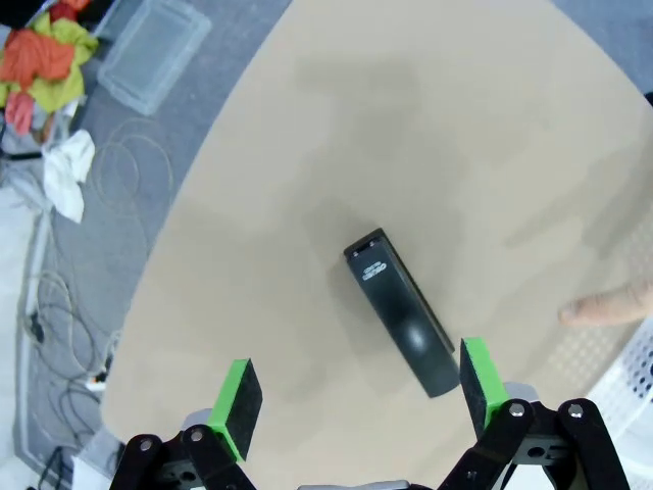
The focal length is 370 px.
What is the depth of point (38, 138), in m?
1.021
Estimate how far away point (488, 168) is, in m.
0.247
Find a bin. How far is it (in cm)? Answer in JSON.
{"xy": [153, 51], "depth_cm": 104.7}
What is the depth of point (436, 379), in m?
0.229
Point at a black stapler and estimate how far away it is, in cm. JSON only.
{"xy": [400, 311], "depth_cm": 22.8}
